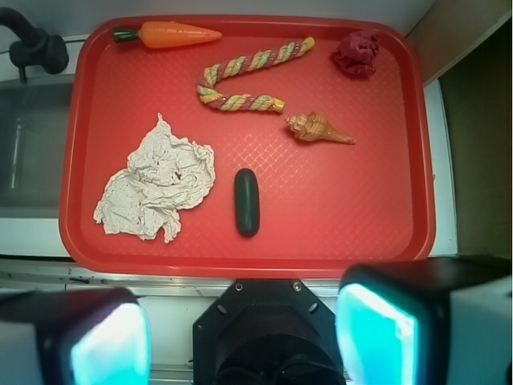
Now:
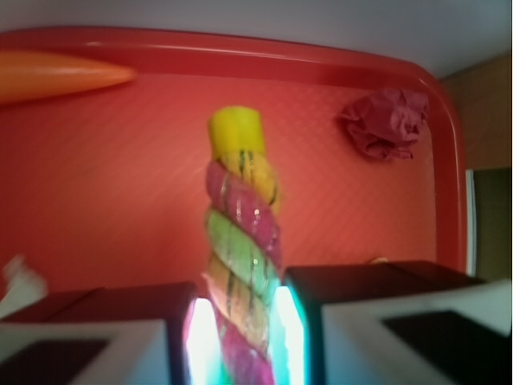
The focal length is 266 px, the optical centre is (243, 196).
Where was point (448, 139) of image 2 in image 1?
[409, 66]
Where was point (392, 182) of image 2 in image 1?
[369, 92]
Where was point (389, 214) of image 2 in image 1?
[368, 111]
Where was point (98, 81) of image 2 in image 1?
[206, 38]
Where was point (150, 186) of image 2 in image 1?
[226, 86]
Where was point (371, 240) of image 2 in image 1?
[354, 125]
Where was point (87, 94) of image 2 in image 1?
[200, 45]
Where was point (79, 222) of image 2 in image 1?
[192, 100]
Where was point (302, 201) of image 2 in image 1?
[307, 98]
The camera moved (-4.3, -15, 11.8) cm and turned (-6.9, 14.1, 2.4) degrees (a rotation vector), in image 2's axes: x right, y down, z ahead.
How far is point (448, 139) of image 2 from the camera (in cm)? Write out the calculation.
In image 1: (409, 66)
Lens distortion: too large to triangulate
Depth by eye ≈ 18.8 cm
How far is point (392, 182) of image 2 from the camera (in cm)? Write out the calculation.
In image 1: (369, 92)
Lens distortion: small
Corrected for the turn = (369, 92) rotated by (6.9, -14.1, -2.4) degrees = (296, 59)
Parallax in y = 59 - 182 = -123 px
Pixels from centre = 59 - 196 = -137 px
Depth = (focal length · move down - pixels from centre · move ahead) / parallax = (266 · (-15) - (-137) · 11.8) / (-123) = (-3990 - (-1616.6)) / (-123) = -2373.4 / (-123) = 19.3 cm
